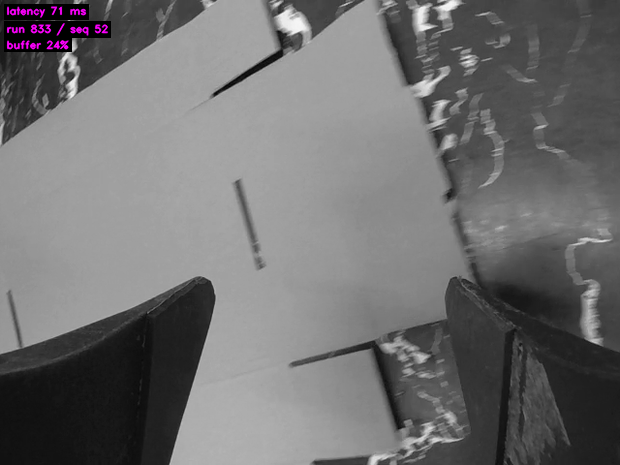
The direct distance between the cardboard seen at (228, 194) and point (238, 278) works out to 56 mm.
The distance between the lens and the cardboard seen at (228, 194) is 286 mm.
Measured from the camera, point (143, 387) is 101 mm away.
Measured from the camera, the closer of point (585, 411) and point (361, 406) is point (585, 411).
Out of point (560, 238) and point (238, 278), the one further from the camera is point (238, 278).
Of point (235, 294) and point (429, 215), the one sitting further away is point (235, 294).
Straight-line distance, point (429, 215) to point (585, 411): 166 mm.
